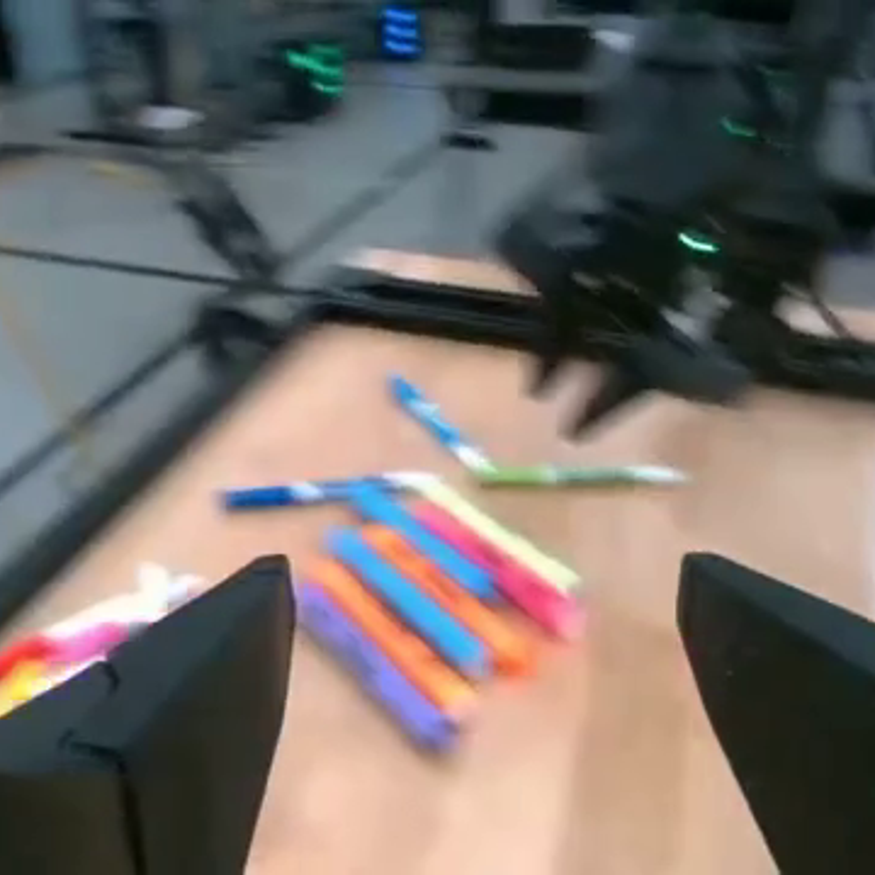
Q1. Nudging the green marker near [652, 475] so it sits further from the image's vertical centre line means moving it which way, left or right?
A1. Right

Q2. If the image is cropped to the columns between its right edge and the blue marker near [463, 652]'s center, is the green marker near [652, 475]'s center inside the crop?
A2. Yes

